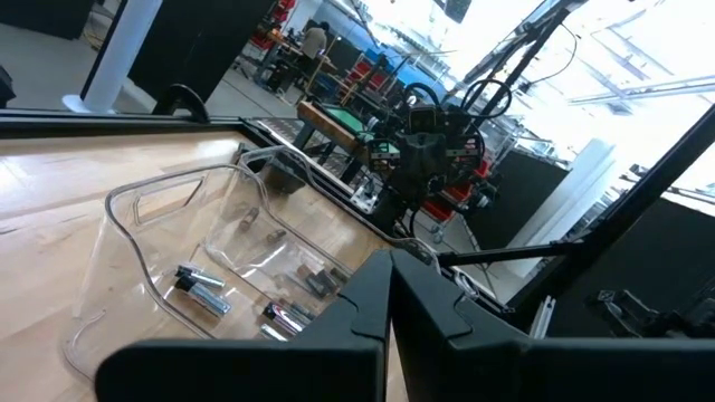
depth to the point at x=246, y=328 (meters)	0.33
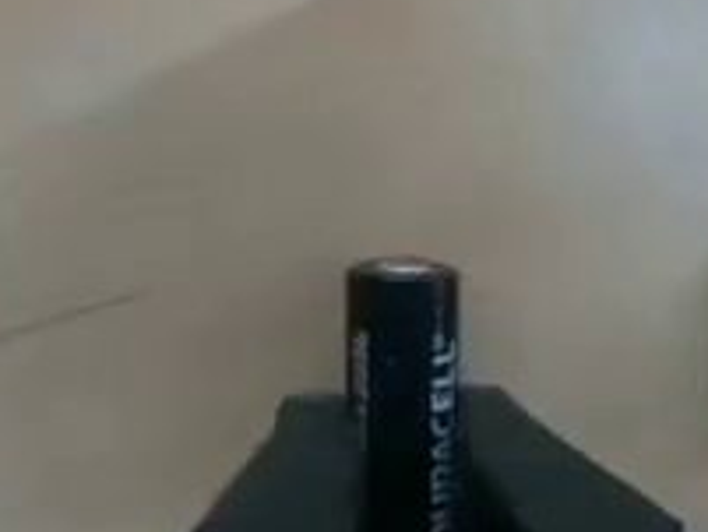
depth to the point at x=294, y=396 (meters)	0.10
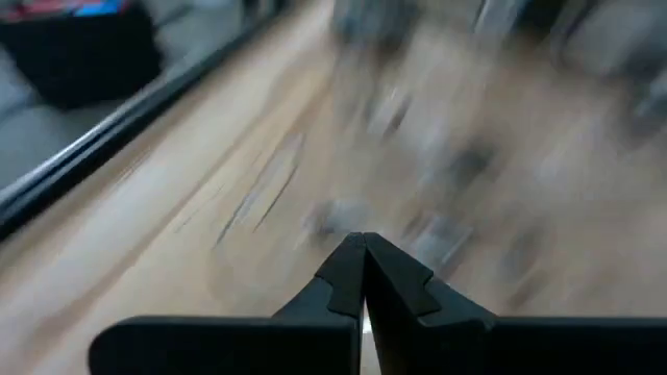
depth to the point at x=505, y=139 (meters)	0.37
